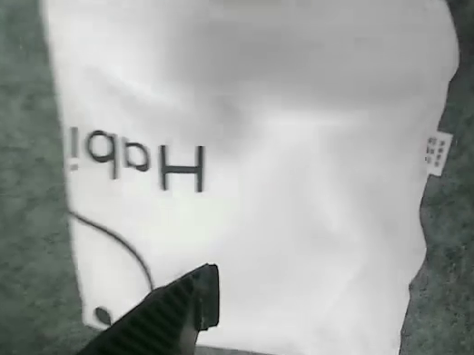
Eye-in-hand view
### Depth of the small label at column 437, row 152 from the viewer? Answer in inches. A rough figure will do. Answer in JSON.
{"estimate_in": 7}

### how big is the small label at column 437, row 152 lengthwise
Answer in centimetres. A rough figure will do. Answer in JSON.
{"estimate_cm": 2}

